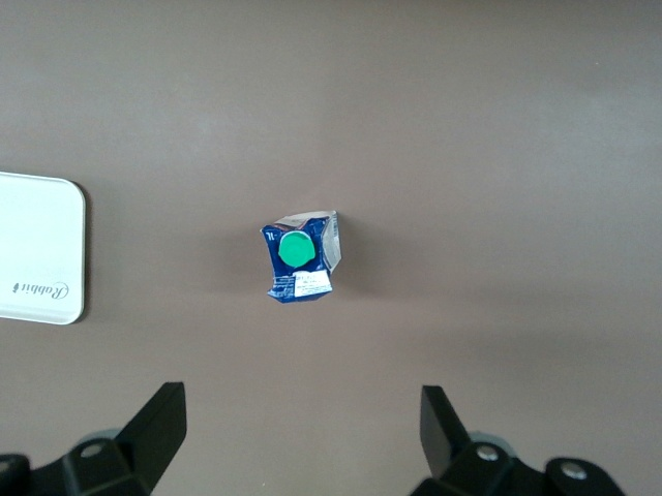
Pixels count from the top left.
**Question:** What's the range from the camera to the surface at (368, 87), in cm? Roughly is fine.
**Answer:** Around 54 cm.

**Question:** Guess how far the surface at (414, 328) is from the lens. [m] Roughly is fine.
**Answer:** It's 0.58 m away.

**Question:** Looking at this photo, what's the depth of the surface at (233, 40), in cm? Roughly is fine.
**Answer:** Its depth is about 54 cm.

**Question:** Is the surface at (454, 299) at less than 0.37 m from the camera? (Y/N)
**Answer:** N.

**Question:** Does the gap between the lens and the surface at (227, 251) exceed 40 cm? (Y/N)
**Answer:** Y.

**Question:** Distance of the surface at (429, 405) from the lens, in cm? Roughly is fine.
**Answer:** Depth: 13 cm.

